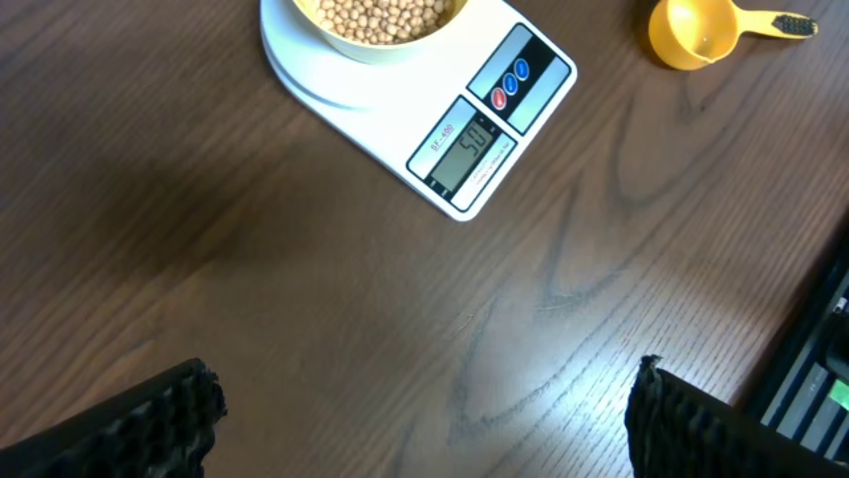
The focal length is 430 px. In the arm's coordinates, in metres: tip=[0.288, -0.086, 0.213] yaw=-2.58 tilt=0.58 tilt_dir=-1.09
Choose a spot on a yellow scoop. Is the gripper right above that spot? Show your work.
Yellow scoop: pixel (697, 27)
Spot straight below the gripper: (409, 323)
Gap right in the picture ~ 0.222 m
Gap up in the picture ~ 0.233 m
Picture right, in the arm's axes = (cos(yaw), sin(yaw)) = (cos(-2.58), sin(-2.58)) = (-0.846, -0.533)
Picture up, in the arm's axes = (-sin(yaw), cos(yaw)) = (0.533, -0.846)
Move = gap right * picture right + gap up * picture up = 0.222 * (-0.846, -0.533) + 0.233 * (0.533, -0.846) = (-0.064, -0.315) m
Goal = tip + move = (0.288, -0.086) + (-0.064, -0.315) = (0.224, -0.401) m
Length of the move = sqrt((-0.064)**2 + (-0.315)**2) = 0.321 m
Lined up (within 0.02 m)? 0.321 >= 0.02, so no
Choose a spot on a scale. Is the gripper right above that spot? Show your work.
Scale: pixel (443, 112)
Spot straight below the gripper: (409, 323)
Gap right in the picture ~ 0.020 m
Gap up in the picture ~ 0.149 m
Picture right, in the arm's axes = (cos(yaw), sin(yaw)) = (cos(-2.58), sin(-2.58)) = (-0.846, -0.533)
Picture up, in the arm's axes = (-sin(yaw), cos(yaw)) = (0.533, -0.846)
Move = gap right * picture right + gap up * picture up = 0.020 * (-0.846, -0.533) + 0.149 * (0.533, -0.846) = (0.062, -0.137) m
Goal = tip + move = (0.288, -0.086) + (0.062, -0.137) = (0.350, -0.223) m
Length of the move = sqrt(0.062**2 + (-0.137)**2) = 0.150 m
Lined up (within 0.02 m)? 0.150 >= 0.02, so no
